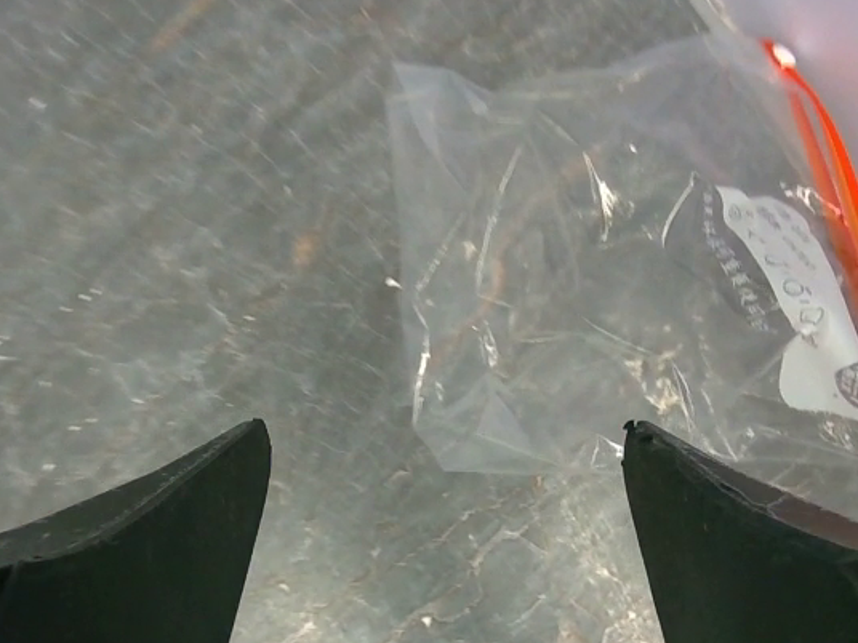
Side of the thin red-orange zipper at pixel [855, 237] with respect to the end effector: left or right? Right.
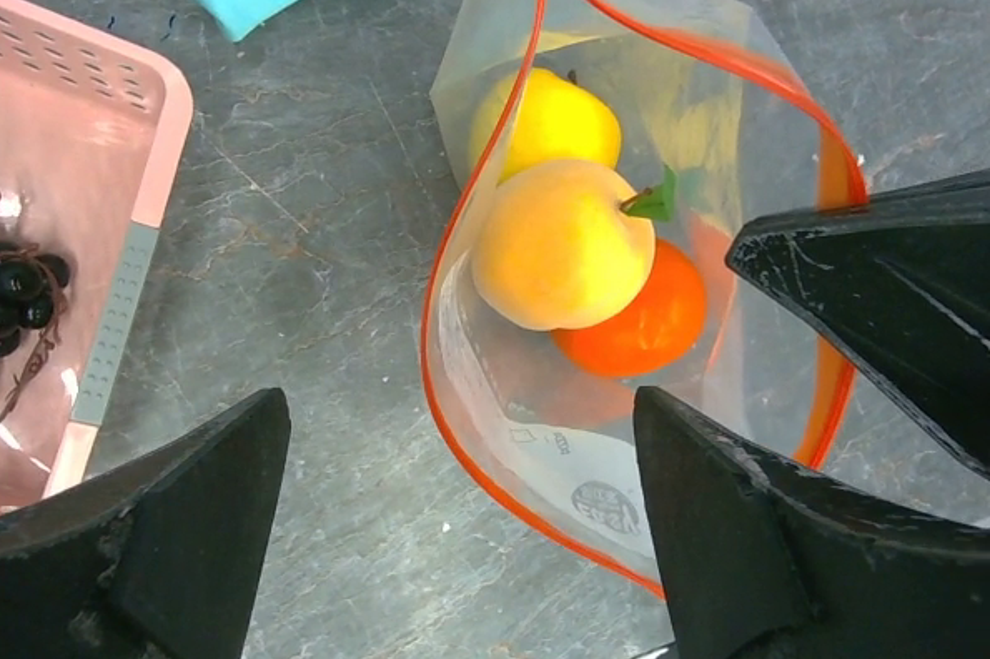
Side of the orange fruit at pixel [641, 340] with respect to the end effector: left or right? Right.
